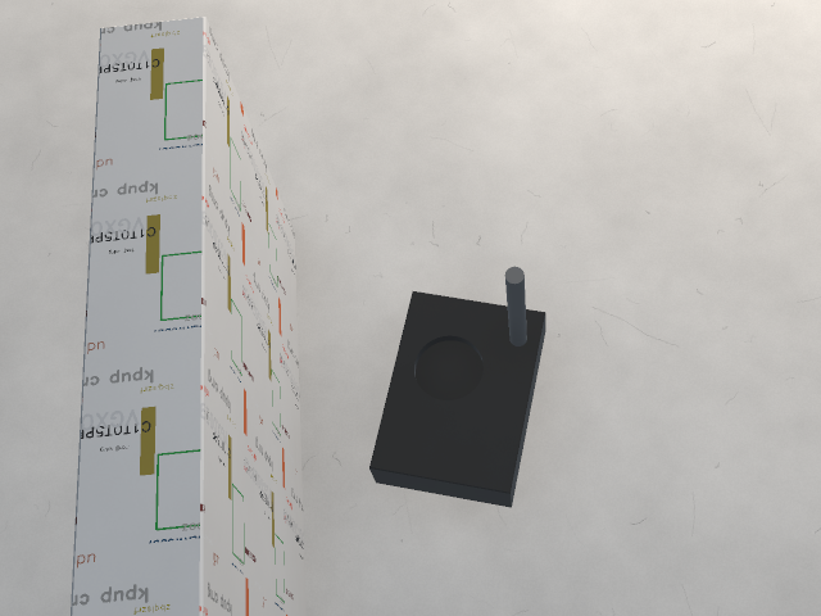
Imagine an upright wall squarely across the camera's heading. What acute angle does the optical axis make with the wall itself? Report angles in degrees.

25°

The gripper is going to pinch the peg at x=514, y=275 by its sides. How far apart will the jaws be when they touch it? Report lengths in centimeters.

0.8 cm

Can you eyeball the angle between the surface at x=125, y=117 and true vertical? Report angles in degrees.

90°

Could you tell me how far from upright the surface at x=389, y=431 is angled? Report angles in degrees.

90°

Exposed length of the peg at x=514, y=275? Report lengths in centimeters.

6.4 cm

